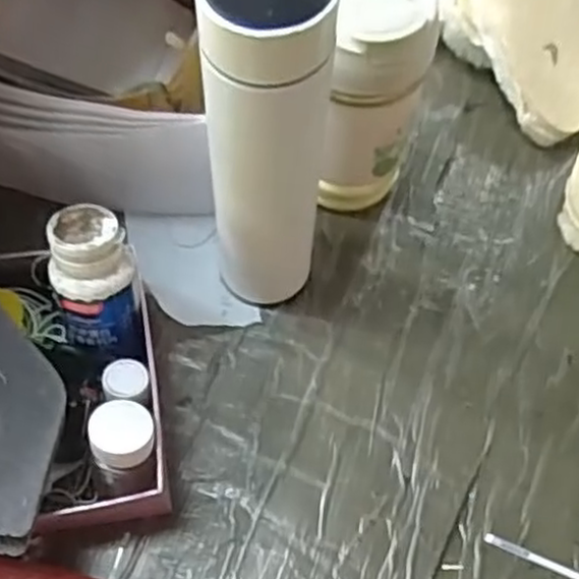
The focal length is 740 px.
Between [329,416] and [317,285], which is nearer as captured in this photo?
[329,416]

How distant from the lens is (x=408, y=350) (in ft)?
1.705

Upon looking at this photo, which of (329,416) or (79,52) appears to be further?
(79,52)

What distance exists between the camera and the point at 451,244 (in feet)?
1.847

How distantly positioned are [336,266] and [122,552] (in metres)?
0.252

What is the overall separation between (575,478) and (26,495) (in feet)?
1.132

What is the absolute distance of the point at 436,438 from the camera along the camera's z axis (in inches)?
19.21

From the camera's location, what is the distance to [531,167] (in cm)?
59.3

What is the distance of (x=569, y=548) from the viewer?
17.76 inches

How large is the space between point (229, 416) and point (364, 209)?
187 mm

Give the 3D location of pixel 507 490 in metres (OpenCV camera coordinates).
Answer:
(0.143, 0.133, 0.469)

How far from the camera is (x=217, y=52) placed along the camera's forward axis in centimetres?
36.3

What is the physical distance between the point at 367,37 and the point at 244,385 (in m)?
0.220

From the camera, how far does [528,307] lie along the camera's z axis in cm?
53.7

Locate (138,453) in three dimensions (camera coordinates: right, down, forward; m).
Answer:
(-0.087, 0.096, 0.412)

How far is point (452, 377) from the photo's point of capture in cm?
51.1

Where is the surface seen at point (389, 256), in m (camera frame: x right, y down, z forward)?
(0.072, -0.018, 0.554)

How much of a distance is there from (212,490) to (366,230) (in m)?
0.223

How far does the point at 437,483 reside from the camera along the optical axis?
1.548ft

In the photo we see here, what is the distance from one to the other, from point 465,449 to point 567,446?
0.068 m
